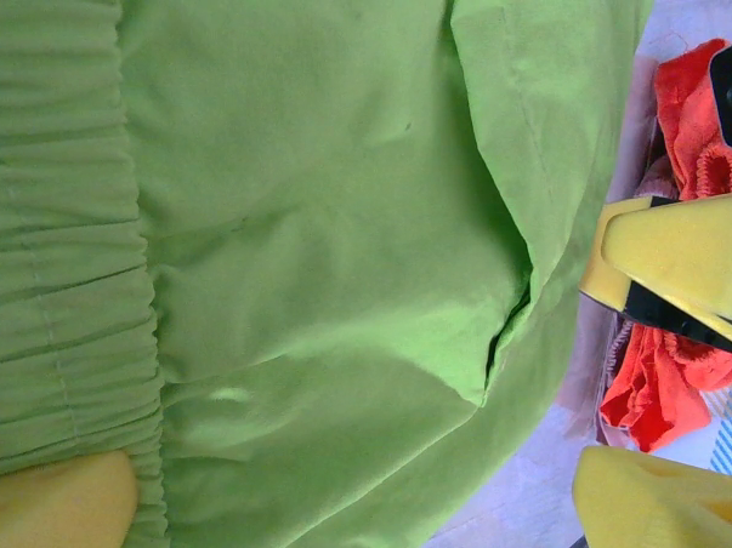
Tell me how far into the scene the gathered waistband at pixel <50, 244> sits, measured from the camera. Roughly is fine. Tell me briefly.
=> Approximately 68 mm.
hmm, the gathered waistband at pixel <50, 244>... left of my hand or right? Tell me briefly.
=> Should be left.
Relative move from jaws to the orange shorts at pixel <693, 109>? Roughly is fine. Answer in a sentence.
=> Move the gripper 239 mm to the right, 43 mm up and 278 mm forward.
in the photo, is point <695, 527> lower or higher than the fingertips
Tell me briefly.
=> In the photo, point <695, 527> appears lower than the fingertips.
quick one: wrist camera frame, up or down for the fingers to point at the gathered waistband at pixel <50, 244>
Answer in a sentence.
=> Shift up, then it points at the gathered waistband at pixel <50, 244>.
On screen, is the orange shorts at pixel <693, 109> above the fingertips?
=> Yes.
